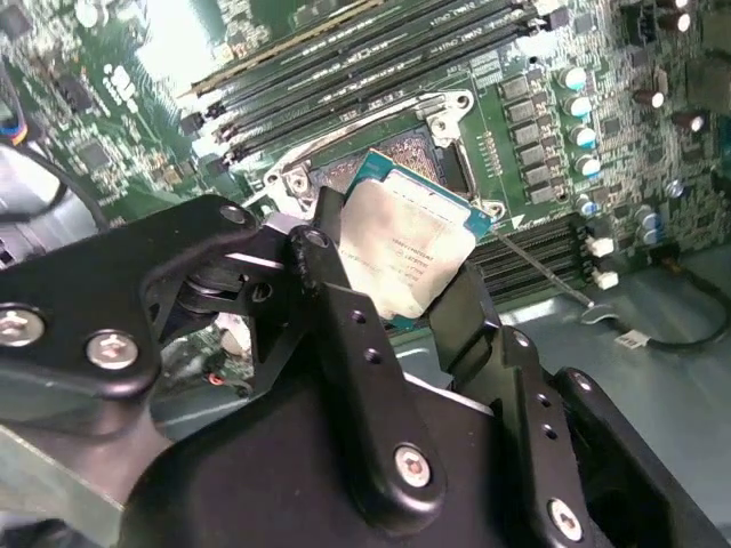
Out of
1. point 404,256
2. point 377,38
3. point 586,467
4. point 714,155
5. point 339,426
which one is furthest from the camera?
point 714,155

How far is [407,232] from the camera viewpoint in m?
0.144

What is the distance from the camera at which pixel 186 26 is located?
18.5 centimetres

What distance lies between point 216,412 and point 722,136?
0.312 metres

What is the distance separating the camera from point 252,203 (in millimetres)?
225

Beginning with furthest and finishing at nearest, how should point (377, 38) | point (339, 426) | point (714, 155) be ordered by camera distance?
point (714, 155), point (377, 38), point (339, 426)

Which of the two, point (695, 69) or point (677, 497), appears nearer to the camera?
point (677, 497)

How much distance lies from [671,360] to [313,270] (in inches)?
6.95

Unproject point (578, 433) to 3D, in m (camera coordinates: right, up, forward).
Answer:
(0.052, -0.039, 0.108)

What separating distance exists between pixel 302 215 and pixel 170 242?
134 mm

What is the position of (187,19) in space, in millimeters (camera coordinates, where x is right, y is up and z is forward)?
(-72, 103, 184)

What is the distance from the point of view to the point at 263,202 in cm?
22.5

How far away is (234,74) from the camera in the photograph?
0.193m

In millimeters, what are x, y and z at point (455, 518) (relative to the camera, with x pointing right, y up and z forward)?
(14, -38, 68)

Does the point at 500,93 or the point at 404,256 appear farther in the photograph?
the point at 500,93

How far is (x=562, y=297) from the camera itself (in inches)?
9.78

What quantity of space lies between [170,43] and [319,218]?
0.119 m

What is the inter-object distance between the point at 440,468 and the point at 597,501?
5.6 cm

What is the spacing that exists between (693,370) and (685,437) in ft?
0.111

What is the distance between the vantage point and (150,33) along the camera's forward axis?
0.187 meters

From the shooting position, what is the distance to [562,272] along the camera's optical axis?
0.239 meters

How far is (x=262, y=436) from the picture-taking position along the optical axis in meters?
0.065

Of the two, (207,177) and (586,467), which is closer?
(586,467)
